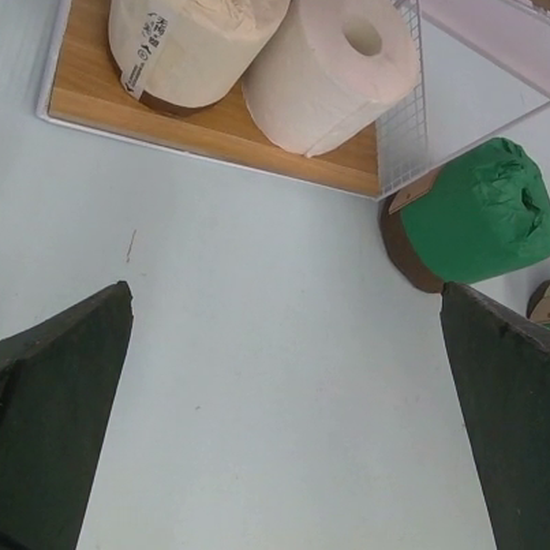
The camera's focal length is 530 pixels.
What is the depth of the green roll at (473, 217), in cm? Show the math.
Actual size ≈ 12.5 cm
Endpoints: (411, 243), (545, 188)
Size in pixels = √((545 - 411)² + (243 - 188)²) = 145 px
Distance from the camera = focal length × actual size / size in pixels = 530 × 12.5 / 145 = 45.7 cm
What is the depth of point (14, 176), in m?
0.359
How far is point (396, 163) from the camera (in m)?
0.530
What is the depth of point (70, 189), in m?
0.375
